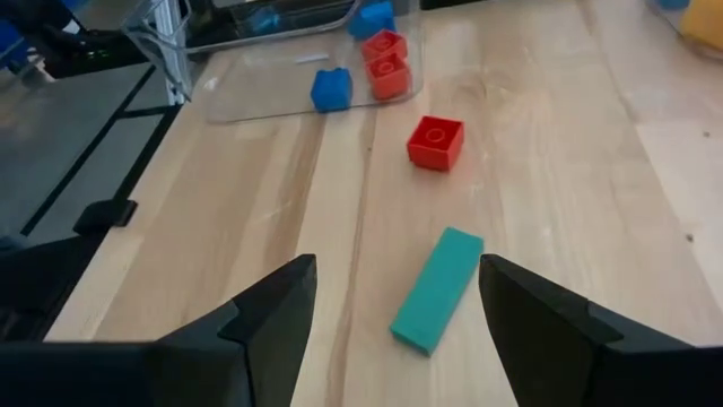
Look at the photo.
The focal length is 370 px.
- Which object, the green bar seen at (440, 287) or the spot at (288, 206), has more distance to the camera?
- The spot at (288, 206)
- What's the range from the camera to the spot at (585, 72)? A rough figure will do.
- 29 centimeters
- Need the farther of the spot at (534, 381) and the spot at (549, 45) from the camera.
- The spot at (549, 45)
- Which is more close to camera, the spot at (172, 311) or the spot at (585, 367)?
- The spot at (585, 367)
